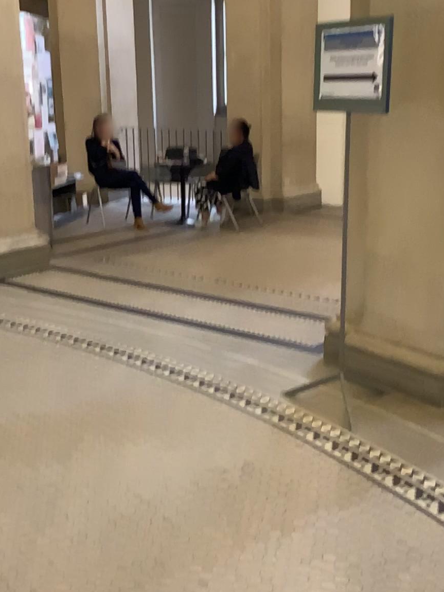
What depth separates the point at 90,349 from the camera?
191 inches

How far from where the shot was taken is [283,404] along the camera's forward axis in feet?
13.2

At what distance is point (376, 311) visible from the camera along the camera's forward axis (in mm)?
4390

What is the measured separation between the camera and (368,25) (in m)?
3.53

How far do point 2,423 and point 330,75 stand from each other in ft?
7.13

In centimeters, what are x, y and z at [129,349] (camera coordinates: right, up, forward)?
(-54, -31, 484)

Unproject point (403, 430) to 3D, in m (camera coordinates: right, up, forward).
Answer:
(0.81, -0.60, 3.70)

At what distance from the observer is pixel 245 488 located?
320 centimetres

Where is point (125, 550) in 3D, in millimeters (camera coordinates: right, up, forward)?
(-323, -850, 2792)

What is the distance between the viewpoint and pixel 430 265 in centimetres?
401

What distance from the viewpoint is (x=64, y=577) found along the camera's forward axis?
2.65 m

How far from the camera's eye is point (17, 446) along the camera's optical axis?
11.8ft

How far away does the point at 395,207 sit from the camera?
13.6ft
